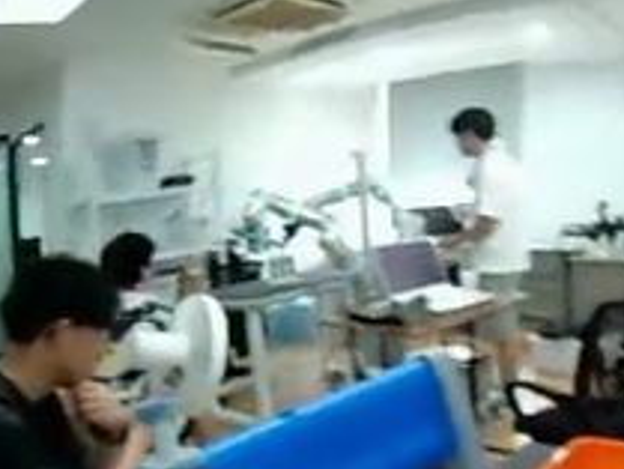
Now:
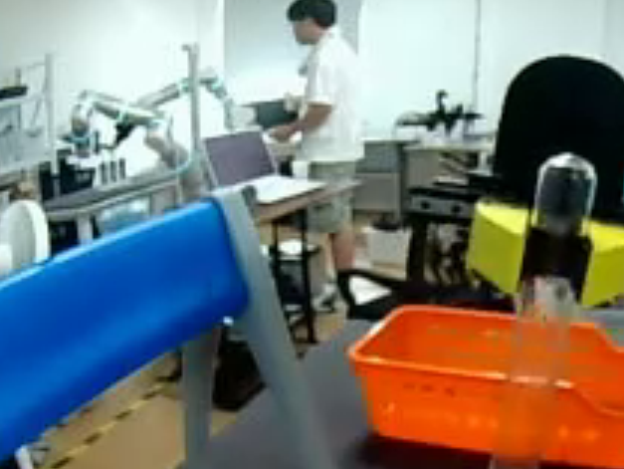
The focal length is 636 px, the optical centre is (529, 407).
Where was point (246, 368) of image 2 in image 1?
hidden
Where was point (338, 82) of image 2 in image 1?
[504, 194]
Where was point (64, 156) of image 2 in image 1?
[232, 247]
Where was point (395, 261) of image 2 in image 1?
[559, 371]
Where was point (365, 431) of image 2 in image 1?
out of view
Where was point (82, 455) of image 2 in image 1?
out of view
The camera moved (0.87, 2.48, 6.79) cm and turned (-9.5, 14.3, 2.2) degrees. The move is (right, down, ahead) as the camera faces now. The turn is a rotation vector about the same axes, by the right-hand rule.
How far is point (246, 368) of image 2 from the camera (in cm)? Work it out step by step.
In image 1: hidden, so can't triangulate
Depth ~ 239.9 cm
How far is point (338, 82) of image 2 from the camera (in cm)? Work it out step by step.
In image 1: (504, 194)
Lens distortion: too large to triangulate
Depth ~ 259.5 cm
